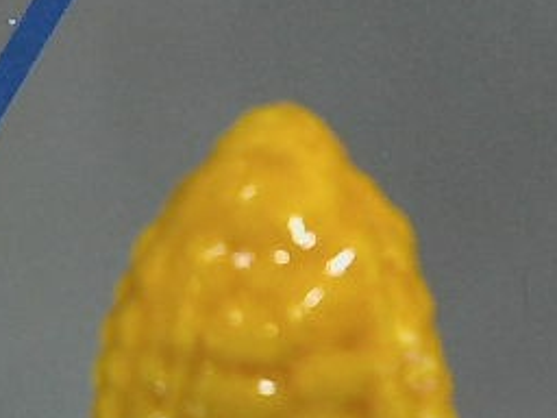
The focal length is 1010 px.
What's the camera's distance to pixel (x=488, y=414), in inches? 11.7 inches
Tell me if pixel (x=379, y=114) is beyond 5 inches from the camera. yes
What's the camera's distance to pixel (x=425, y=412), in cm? 19.9 centimeters
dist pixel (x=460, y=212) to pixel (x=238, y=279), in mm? 116 millimeters
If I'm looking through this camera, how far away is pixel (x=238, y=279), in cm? 19.1 centimeters
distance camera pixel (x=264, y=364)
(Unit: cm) 18.1 centimeters
